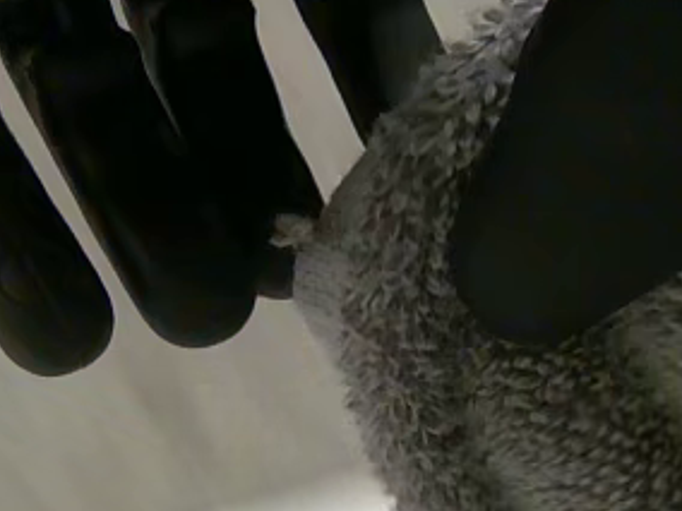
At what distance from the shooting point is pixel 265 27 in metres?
0.63

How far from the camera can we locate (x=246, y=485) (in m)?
0.62

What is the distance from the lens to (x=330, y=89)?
0.65m

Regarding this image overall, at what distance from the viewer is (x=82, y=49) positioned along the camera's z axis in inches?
5.02

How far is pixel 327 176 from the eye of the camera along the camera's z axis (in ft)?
2.15

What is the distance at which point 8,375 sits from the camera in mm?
557

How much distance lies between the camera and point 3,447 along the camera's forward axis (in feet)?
1.82

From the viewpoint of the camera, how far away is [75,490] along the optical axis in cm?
57.4

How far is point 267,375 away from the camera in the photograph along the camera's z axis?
63.2 cm
